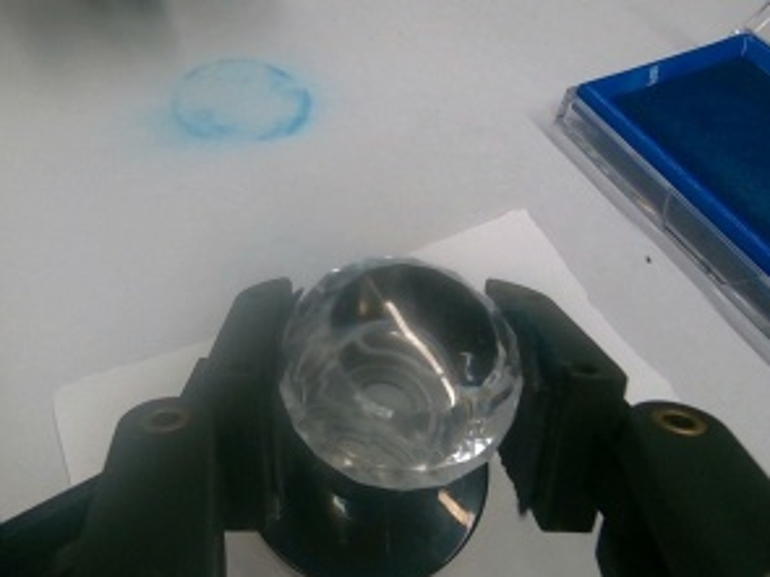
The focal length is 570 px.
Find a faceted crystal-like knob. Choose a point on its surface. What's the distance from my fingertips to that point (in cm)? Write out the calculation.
Where the fingertips would meet: pixel (385, 346), depth ≈ 11.2 cm
Faceted crystal-like knob: pixel (400, 379), depth ≈ 8.3 cm
Forward = object depth - fingertip depth = 8.3 - 11.2 = -2.9 cm
Right of the fingertips ≈ 0.0 cm
Down from the fingertips ≈ 0.3 cm
Total distance = sqrt(forward^2 + right^2 + down^2) = sqrt((-2.9)^2 + 0.0^2 + 0.3^2) = 2.9 cm
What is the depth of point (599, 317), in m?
0.161
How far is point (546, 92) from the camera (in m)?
0.215
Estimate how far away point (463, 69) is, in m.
0.219
